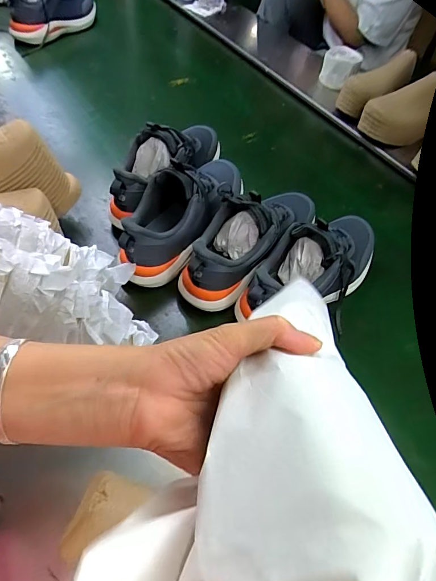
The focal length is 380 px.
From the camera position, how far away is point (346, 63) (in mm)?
1115

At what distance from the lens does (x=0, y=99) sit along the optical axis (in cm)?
93.2

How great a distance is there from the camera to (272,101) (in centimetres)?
111.9

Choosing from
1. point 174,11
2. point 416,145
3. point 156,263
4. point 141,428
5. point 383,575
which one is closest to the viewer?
point 383,575

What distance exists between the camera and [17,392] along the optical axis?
0.214 meters

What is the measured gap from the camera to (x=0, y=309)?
13.85 inches

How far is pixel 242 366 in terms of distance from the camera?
232 mm

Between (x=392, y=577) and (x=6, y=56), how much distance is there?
1380mm

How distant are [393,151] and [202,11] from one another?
992 millimetres

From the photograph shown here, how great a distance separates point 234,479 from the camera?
0.567 feet

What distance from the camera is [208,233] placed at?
610 mm

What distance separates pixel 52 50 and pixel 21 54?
0.351 ft

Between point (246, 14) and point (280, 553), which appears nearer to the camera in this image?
point (280, 553)

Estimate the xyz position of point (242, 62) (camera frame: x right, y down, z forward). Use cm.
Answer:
(7.3, -67.5, 114.0)

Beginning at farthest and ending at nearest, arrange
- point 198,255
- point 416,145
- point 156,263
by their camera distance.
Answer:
point 416,145
point 156,263
point 198,255

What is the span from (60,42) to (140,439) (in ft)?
4.502

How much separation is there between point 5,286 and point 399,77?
3.544ft

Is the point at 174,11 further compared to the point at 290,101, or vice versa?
the point at 174,11

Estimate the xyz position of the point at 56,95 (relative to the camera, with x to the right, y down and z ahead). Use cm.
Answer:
(-42.6, -51.5, 101.7)

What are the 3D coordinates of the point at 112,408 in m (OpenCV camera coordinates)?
(-0.057, 0.063, 0.206)

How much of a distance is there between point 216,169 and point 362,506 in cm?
67.7

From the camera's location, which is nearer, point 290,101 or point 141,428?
point 141,428

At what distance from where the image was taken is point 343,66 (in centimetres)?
112.3
